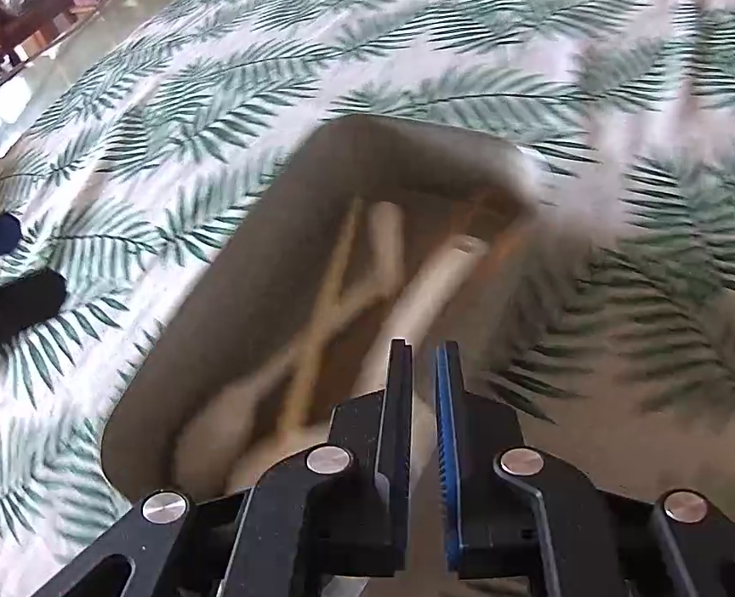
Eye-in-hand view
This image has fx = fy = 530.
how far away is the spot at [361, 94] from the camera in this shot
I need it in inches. It's roughly 13.8 inches from the lens.
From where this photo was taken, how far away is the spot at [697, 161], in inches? It's 9.7 inches away.
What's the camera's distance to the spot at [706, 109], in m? Maybe 0.265 metres.
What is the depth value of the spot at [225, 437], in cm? Its depth is about 22.0 centimetres.
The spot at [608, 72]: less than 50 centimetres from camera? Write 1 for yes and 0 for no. 1
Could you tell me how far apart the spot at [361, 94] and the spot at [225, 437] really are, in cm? ~24.8 centimetres
